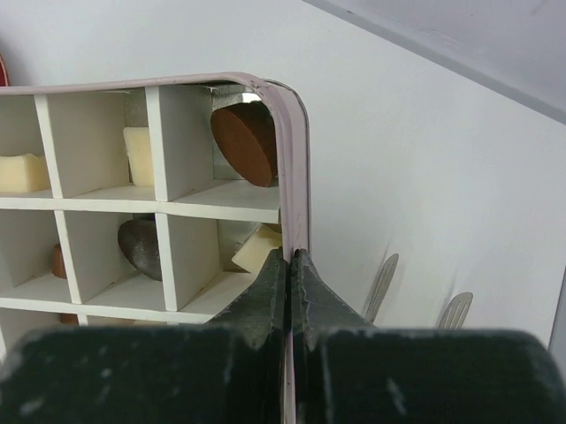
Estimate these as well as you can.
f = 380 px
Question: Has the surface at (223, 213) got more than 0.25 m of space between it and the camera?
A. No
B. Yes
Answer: A. No

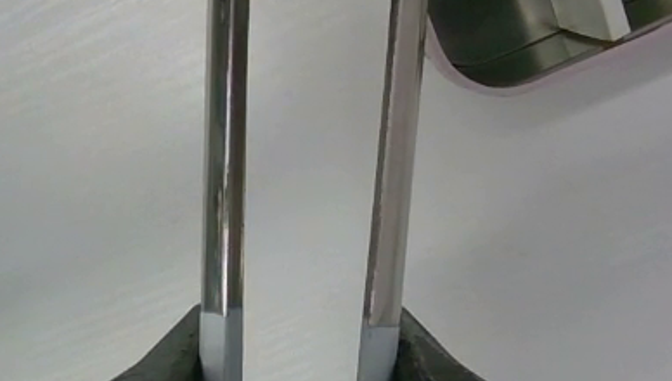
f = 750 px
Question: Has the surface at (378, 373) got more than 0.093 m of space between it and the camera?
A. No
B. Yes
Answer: B. Yes

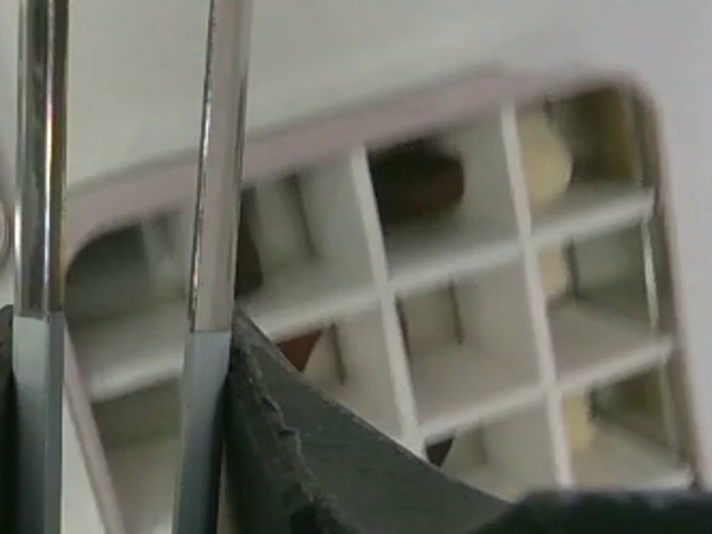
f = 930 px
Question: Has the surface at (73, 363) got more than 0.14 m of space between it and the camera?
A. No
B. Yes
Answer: B. Yes

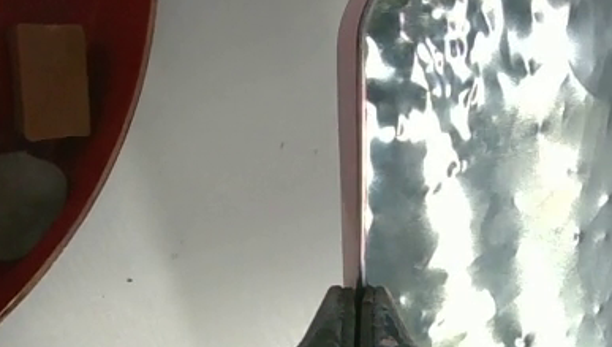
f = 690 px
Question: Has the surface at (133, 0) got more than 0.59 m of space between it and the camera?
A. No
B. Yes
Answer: A. No

